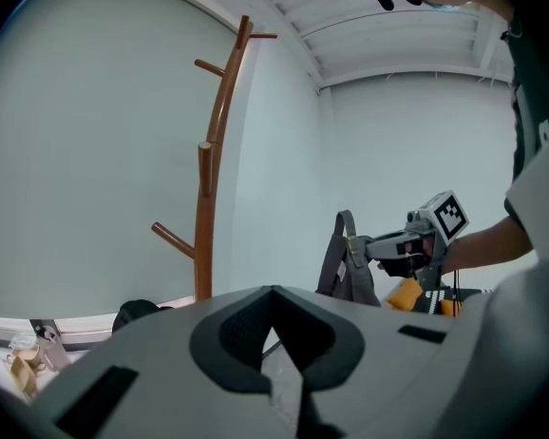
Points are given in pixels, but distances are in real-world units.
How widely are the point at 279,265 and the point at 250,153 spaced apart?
67.4 centimetres

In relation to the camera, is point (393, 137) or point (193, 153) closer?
point (193, 153)

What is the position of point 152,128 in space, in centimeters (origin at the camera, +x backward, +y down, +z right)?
(-45.5, -41.0, -54.4)

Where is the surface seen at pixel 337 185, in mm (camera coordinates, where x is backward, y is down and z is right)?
(-1341, -334, 627)

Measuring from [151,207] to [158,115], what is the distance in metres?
0.436

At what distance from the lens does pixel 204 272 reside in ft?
0.738

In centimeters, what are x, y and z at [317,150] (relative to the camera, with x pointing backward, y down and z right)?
(-134.8, -70.1, 44.2)

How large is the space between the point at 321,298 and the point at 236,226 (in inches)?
21.63

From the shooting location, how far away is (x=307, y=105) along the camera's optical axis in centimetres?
115.4

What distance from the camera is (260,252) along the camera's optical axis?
2.413 ft

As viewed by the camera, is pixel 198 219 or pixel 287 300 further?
pixel 198 219

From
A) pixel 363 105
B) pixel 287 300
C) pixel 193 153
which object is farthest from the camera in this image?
pixel 363 105

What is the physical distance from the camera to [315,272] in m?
1.462

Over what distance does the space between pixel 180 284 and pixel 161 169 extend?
578mm

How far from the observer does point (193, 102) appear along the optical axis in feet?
1.904

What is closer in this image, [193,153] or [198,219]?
[198,219]

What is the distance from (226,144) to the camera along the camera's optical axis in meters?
0.668

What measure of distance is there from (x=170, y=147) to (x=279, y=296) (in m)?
0.774

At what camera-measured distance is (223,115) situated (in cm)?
22.8

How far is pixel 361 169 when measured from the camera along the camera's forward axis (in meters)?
1.240

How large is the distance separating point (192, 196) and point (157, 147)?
28.8 centimetres

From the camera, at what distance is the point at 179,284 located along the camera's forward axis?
2.040 feet

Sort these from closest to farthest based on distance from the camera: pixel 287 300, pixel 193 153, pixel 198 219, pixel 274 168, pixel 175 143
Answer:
1. pixel 287 300
2. pixel 198 219
3. pixel 175 143
4. pixel 193 153
5. pixel 274 168
